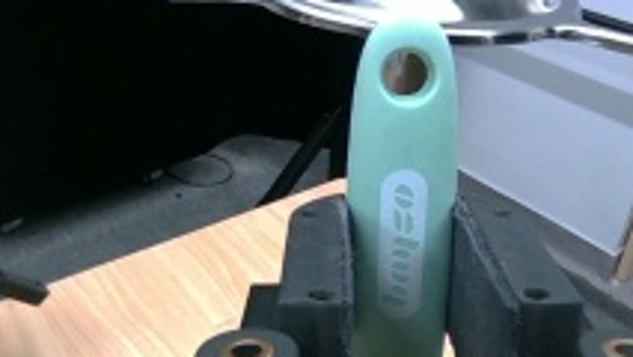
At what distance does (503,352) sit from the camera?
0.249 ft

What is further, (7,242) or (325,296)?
(7,242)

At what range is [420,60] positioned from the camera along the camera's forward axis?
0.09 m

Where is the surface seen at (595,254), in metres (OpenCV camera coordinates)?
(0.742, 0.201, 1.673)

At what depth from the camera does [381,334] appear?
0.11 meters

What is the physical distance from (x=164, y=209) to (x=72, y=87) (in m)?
0.42

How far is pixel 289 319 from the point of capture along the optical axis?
74 millimetres

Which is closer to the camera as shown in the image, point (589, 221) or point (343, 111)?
point (589, 221)

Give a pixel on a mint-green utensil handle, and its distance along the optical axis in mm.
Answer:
[402,284], 102 mm

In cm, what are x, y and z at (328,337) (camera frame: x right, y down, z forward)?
(0.1, 1.9, 7.4)

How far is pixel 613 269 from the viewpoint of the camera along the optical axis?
164.3cm

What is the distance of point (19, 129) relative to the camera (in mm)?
1589

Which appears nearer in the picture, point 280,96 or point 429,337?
point 429,337

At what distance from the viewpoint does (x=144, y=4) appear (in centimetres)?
166.0

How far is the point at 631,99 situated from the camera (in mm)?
1484

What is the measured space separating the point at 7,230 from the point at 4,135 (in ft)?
0.90

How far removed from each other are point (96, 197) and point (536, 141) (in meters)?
1.26

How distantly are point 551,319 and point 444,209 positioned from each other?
29 mm
